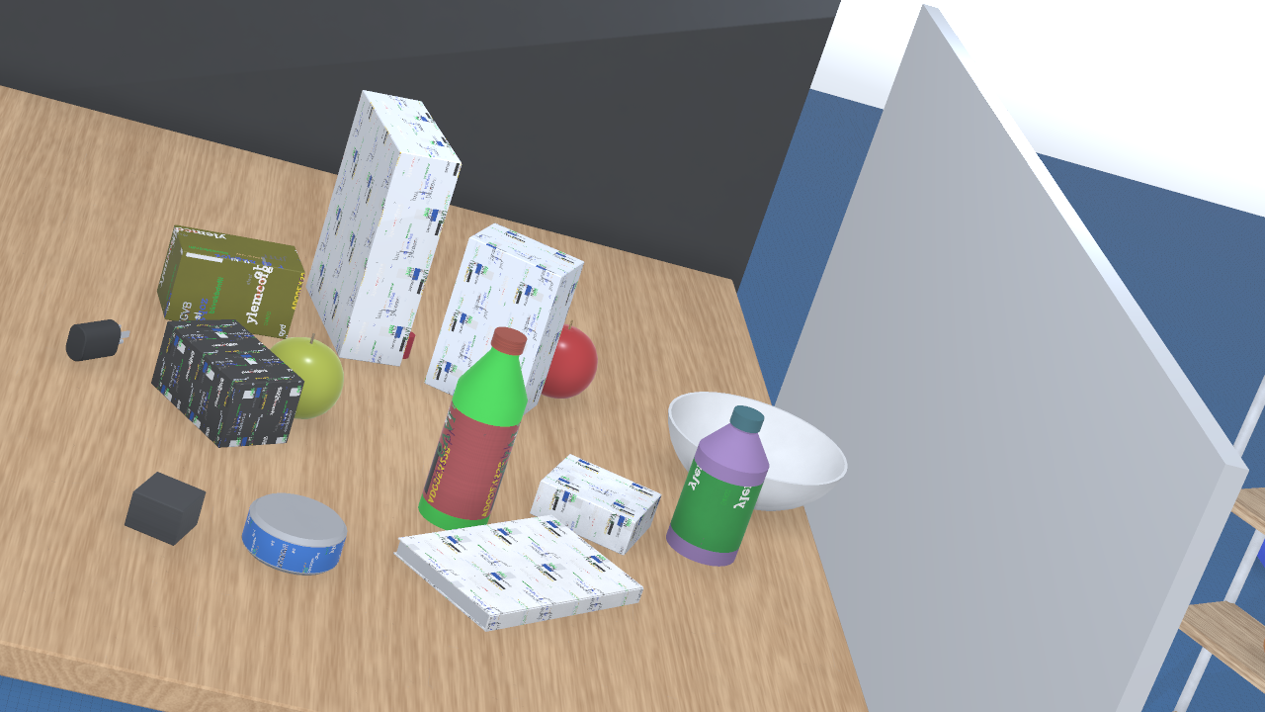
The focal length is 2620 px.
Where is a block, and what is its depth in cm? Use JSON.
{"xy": [165, 508], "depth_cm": 216.7}
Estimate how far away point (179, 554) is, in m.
2.168
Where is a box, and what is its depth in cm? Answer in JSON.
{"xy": [596, 503], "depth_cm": 241.8}
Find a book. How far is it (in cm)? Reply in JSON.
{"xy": [518, 572], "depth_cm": 229.2}
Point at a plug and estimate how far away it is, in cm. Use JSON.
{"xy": [94, 339], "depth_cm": 242.8}
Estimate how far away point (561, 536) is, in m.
2.382
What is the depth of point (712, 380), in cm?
288.5
